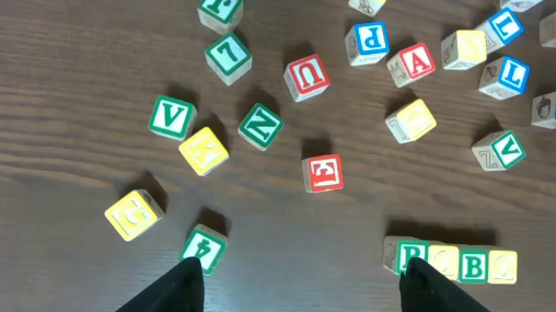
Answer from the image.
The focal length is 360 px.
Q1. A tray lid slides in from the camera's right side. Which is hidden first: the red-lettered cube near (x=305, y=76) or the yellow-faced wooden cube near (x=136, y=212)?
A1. The red-lettered cube.

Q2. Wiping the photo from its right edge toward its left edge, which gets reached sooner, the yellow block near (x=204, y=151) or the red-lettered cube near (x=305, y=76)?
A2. The red-lettered cube.

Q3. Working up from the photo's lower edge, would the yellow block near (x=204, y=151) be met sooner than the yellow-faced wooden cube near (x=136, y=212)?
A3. No.

